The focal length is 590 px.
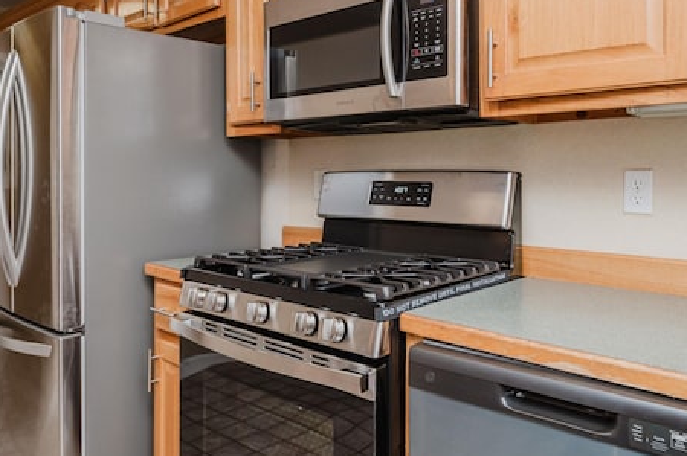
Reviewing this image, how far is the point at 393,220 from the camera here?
2039 millimetres

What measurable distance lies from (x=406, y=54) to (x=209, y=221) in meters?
1.10

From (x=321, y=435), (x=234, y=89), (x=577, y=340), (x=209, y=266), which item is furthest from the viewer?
(x=234, y=89)

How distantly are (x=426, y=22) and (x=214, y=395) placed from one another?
1218 mm

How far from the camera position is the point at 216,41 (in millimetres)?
2750

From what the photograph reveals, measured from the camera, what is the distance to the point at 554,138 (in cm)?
172

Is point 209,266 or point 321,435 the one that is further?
point 209,266

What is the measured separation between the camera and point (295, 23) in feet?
6.30

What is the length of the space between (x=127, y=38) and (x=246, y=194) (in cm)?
75

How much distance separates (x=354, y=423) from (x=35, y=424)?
52.1 inches

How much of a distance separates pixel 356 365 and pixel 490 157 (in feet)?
2.84

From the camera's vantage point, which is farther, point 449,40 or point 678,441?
point 449,40

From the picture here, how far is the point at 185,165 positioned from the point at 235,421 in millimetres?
991

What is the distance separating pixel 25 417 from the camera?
7.03 feet

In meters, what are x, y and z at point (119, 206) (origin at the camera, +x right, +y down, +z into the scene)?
(-0.76, -0.07, 2.04)

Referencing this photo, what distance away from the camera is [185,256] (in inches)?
88.7

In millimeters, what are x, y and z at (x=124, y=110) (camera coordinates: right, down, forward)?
(-749, -403, 2044)

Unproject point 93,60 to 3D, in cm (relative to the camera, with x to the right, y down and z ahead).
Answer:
(-82, -55, 196)

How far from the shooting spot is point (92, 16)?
1961 millimetres

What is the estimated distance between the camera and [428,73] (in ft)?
5.17

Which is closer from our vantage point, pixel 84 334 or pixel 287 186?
pixel 84 334

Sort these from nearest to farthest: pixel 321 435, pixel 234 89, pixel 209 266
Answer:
1. pixel 321 435
2. pixel 209 266
3. pixel 234 89

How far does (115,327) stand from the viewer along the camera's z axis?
207 centimetres
